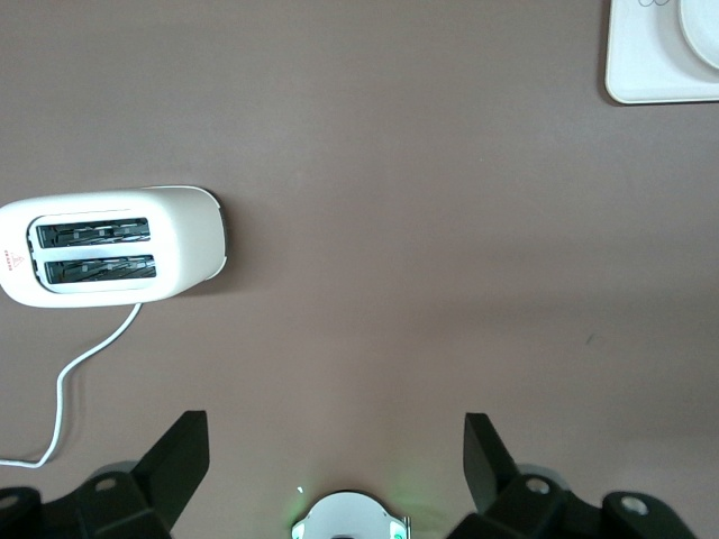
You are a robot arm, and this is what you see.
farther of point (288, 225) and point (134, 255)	Point (288, 225)
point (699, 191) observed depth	61.0 centimetres
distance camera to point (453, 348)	66.3 centimetres
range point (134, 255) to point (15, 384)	40.6 centimetres
